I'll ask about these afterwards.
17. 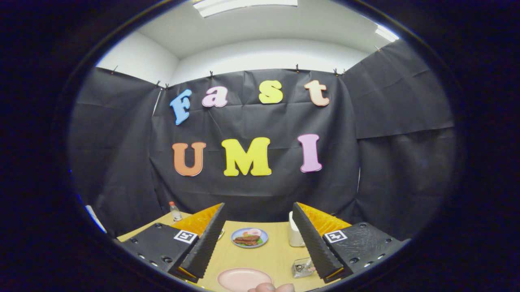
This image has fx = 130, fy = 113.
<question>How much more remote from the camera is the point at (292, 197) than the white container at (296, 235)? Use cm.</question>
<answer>47.3 centimeters behind.</answer>
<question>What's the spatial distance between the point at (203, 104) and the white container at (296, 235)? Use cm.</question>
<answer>Around 130.0 centimeters, point to point.</answer>
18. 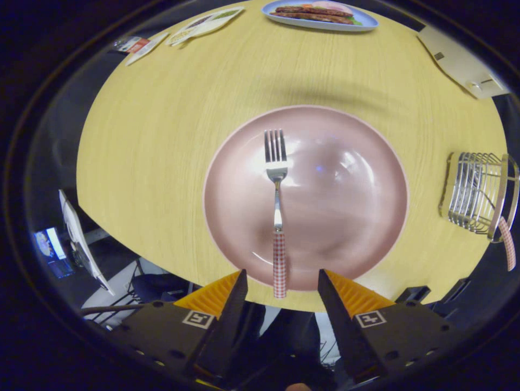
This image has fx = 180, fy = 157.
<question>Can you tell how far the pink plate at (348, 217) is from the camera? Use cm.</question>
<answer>17.2 centimeters, roughly.</answer>
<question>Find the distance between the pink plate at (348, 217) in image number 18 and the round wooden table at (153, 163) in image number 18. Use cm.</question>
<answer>Straight line: 28.6 centimeters.</answer>
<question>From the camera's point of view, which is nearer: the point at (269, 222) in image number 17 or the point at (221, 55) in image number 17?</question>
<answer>The point at (269, 222) in image number 17.</answer>
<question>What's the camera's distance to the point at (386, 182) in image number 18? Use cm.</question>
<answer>Maybe 15.1 centimeters.</answer>
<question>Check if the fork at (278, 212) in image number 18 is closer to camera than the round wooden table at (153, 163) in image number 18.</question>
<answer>Yes</answer>
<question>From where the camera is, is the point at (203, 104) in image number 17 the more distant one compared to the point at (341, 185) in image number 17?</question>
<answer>Yes</answer>
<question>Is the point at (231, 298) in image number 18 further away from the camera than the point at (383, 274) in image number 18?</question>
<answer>No</answer>
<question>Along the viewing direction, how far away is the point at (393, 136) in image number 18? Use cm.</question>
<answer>14.8 centimeters.</answer>
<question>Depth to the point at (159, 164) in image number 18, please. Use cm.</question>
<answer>Approximately 23.8 centimeters.</answer>
